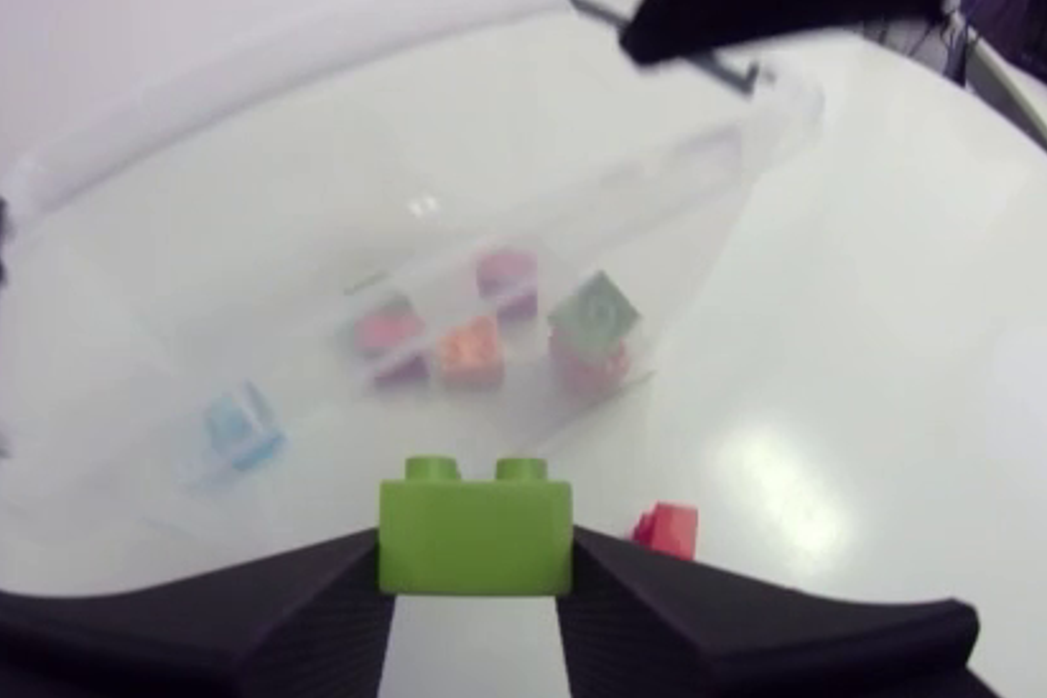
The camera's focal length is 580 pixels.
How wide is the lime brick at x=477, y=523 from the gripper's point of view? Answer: 2.0 centimeters
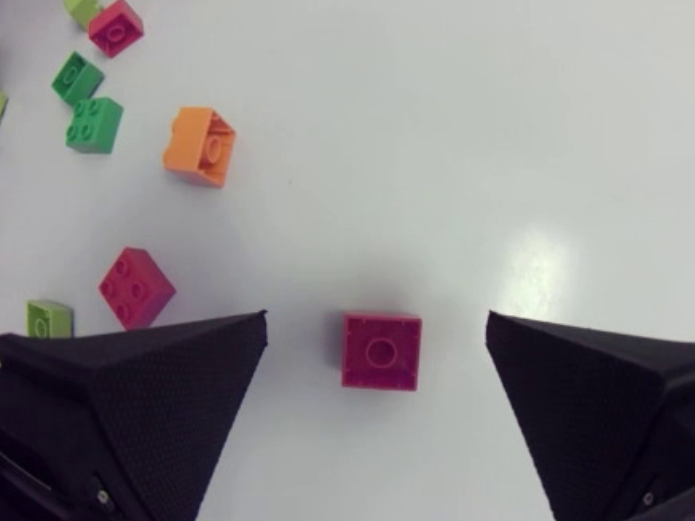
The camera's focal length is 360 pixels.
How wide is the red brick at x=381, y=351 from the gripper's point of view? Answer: 3.3 centimeters
